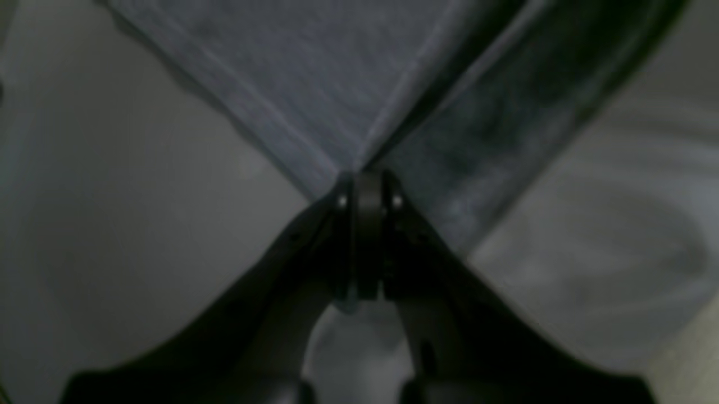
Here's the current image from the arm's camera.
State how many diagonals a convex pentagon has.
A convex pentagon has five diagonals.
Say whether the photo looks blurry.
Yes, the photo looks blurry.
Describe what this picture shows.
A dark gripper reaches in from the bottom of the frame toward a folded grey cloth lying on a pale surface.
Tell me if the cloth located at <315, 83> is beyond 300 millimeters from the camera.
no
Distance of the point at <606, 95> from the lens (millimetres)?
roughly 131 millimeters
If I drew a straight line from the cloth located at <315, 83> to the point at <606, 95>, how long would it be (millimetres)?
roughly 140 millimeters
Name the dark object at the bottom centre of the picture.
A black gripper
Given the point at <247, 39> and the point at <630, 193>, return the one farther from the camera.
the point at <247, 39>
